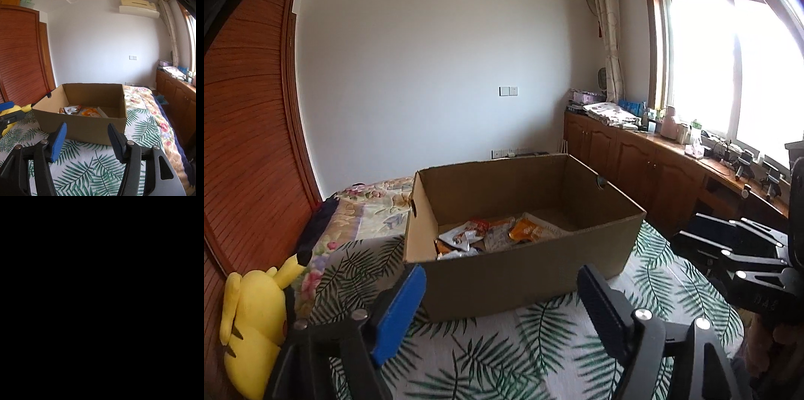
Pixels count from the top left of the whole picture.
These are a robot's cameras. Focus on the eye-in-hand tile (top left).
> Could you check if the spot at pixel [83, 38] is closer to the camera than 100 cm?
No.
> Which one's nearer, the wooden wardrobe at [18, 60] or the spot at pixel [48, 88]?
wooden wardrobe at [18, 60]
> What distance is the spot at pixel [119, 163] from the camera at? [cm] Digits only.
21.0
> If you measured from the camera, how much farther would the spot at pixel [41, 54] be than the spot at pixel [67, 177]? [cm] Digits only.
87.0
> Looking at this photo, what's the depth of the spot at pixel [107, 29]? [cm] Digits only.
157.7
> is the spot at pixel [76, 32] closer than 85 cm to the camera
No.
> So how far is the wooden wardrobe at [18, 60] from the spot at pixel [41, 54]? [cm] Digits only.
41.4
> Please determine how far apart the spot at pixel [83, 38] and the spot at pixel [48, 88] are. [cm] Digits only.
135.0
